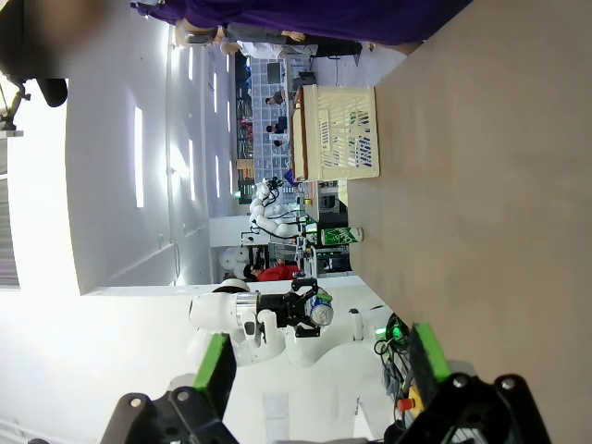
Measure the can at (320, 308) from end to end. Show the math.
Physical span ≈ 7.7 cm
Endpoints: (319, 292), (322, 325)
Apparent span = √((322 - 319)² + (325 - 292)²) = 33 px
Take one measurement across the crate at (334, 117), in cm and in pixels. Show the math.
Physical span ≈ 23.6 cm
Endpoints: (333, 87), (336, 179)
Apparent span = √((336 - 333)² + (179 - 87)²) = 92 px
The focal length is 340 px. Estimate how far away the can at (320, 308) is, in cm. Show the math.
Depth = focal length · physical span / apparent span = 340 · 7.7 / 33 = 79.3 cm
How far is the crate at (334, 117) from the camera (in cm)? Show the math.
Depth = focal length · physical span / apparent span = 340 · 23.6 / 92 = 87.2 cm
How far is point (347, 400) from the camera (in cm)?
151.4
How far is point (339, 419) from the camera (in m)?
1.516
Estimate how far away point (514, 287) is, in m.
0.377
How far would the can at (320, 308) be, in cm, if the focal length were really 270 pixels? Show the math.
Depth = focal length · physical span / apparent span = 270 · 7.7 / 33 = 63.0 cm
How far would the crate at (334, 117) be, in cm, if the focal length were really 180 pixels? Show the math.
Depth = focal length · physical span / apparent span = 180 · 23.6 / 92 = 46.2 cm
